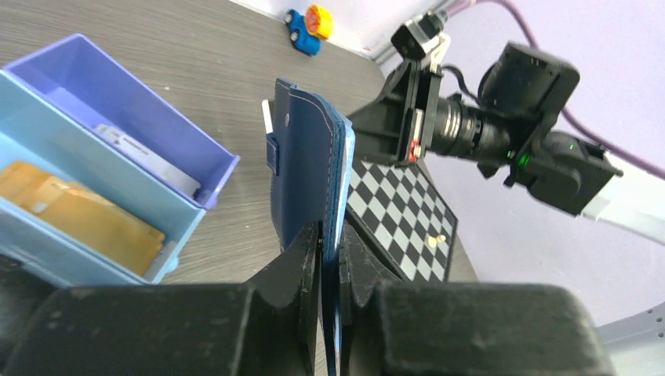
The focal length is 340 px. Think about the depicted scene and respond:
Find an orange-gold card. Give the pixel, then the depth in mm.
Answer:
(74, 211), 268 mm

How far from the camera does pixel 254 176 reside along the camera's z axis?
0.446 meters

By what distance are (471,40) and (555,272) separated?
564mm

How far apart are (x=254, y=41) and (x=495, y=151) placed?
0.439m

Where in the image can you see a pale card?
(146, 157)

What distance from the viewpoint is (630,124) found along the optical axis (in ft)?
2.090

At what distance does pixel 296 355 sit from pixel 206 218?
33.6 centimetres

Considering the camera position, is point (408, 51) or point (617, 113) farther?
point (617, 113)

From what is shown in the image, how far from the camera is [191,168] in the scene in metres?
0.364

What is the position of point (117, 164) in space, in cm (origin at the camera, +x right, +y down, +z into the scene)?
(-17.1, -2.0, 26.6)

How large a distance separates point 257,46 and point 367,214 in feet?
1.124

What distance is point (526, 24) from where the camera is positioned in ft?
2.355

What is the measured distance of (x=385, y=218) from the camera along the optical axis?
589mm

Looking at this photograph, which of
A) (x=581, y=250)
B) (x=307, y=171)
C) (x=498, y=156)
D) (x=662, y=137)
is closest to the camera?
(x=307, y=171)

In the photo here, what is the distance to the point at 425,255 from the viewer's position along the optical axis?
62.8cm

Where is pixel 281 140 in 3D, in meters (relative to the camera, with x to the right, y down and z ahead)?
(-0.030, -0.028, 0.196)

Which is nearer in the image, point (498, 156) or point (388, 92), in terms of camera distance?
point (388, 92)

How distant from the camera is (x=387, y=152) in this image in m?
0.326

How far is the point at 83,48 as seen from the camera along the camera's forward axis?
0.937 feet
